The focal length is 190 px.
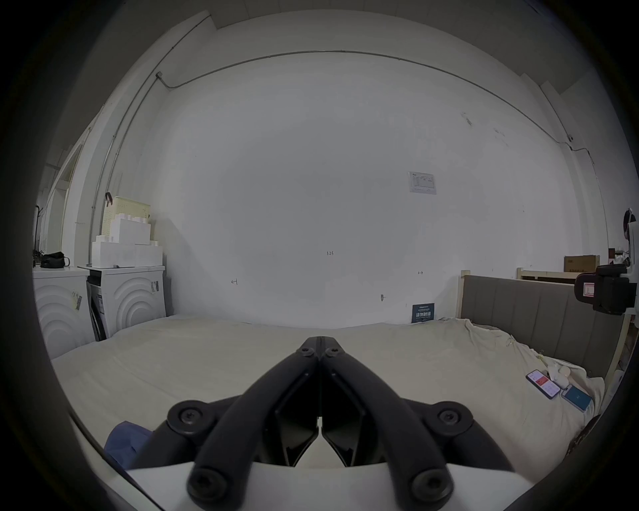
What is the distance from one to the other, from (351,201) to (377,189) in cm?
20.0

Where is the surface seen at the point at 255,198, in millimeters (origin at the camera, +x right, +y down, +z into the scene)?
(-439, -396, 1200)

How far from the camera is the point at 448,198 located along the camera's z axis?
114.4 cm

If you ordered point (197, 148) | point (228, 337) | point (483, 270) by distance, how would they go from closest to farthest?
point (228, 337), point (483, 270), point (197, 148)

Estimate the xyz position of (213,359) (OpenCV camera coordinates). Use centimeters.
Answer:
(-42.6, 41.4, 60.5)

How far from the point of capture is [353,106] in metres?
1.184

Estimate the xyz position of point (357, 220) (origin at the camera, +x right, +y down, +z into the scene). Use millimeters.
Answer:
(238, -228, 1172)

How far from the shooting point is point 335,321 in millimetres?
1157

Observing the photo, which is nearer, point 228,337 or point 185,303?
point 228,337

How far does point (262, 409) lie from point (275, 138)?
1.514 meters

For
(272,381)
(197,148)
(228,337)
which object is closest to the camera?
(272,381)

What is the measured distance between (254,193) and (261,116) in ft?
2.325

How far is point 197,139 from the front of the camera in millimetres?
1240

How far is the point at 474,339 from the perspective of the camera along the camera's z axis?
0.662 m

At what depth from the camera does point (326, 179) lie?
1184mm

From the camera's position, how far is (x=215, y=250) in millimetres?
1205

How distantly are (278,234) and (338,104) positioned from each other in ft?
3.775

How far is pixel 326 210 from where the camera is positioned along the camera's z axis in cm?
118.0

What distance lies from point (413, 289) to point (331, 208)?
0.760 m

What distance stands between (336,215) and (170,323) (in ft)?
4.117

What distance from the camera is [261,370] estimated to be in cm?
58.3

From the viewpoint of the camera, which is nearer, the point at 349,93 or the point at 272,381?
the point at 272,381
